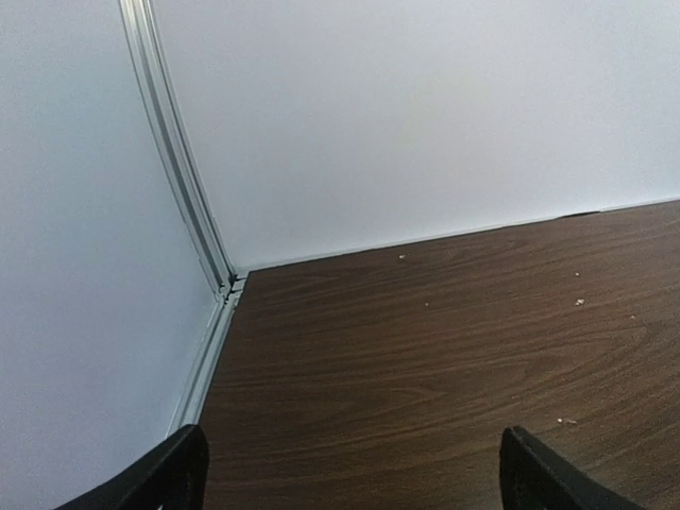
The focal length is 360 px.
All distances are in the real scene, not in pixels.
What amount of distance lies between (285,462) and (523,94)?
1.575ft

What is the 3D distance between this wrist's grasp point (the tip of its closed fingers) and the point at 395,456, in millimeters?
143

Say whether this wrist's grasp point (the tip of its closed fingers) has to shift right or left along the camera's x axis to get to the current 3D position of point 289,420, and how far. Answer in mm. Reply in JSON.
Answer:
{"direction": "left", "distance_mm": 46}

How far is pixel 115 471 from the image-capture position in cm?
20.4

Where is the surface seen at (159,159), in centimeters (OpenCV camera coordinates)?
(-23.1, -12.9, 38.3)

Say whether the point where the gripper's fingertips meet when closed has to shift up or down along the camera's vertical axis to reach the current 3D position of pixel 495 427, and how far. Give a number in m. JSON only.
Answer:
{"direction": "down", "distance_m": 0.058}

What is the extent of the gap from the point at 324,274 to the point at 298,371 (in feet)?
0.499

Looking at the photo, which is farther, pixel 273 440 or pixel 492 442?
pixel 273 440

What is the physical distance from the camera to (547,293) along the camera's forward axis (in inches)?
12.53

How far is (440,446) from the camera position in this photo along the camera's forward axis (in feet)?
0.693

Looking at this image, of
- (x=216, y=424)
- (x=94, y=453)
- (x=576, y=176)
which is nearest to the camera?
(x=94, y=453)

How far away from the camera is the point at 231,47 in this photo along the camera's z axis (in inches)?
14.23

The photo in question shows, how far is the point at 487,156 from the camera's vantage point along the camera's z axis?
16.97 inches

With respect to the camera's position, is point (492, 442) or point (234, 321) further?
point (234, 321)

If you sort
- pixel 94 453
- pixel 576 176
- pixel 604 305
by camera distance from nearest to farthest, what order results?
1. pixel 94 453
2. pixel 604 305
3. pixel 576 176

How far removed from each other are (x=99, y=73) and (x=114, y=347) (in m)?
0.266

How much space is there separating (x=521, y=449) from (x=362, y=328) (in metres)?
0.255

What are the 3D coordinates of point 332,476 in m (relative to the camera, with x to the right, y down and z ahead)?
(-0.011, 0.139, 0.207)

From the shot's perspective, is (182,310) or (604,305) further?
(182,310)

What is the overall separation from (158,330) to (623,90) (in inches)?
26.78

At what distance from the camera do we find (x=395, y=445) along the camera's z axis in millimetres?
220

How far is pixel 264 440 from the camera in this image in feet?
0.782

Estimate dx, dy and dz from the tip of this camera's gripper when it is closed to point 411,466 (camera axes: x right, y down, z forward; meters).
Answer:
(0.039, 0.077, 0.110)

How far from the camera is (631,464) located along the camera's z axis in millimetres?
156

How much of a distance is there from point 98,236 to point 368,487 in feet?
0.950

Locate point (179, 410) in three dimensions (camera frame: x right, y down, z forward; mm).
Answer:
(-159, 136, 290)

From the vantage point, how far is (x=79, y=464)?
172 millimetres
